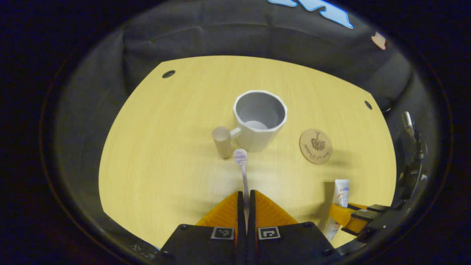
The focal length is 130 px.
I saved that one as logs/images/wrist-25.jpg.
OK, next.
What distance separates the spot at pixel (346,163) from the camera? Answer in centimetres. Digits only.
23.5
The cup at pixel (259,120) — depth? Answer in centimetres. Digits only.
28.1
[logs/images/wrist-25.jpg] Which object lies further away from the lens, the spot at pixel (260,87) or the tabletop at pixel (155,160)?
spot at pixel (260,87)
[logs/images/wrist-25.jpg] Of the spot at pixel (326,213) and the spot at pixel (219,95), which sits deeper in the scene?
spot at pixel (219,95)
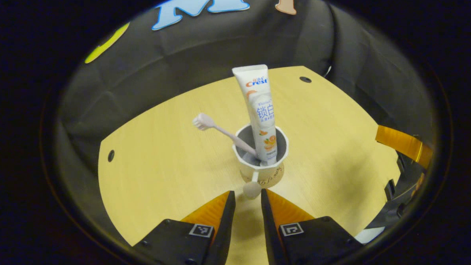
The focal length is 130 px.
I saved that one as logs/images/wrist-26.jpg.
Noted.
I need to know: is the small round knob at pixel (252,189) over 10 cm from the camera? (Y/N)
Y.
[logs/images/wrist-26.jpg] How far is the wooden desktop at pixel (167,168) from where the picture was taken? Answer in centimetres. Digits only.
28.1
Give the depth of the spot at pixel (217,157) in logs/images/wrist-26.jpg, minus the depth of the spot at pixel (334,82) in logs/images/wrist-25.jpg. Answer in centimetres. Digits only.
-11.6
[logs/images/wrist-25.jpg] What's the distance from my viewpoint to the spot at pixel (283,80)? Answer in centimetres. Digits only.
38.3
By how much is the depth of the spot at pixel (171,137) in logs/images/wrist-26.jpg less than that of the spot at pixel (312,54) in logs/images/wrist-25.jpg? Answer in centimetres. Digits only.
6.1
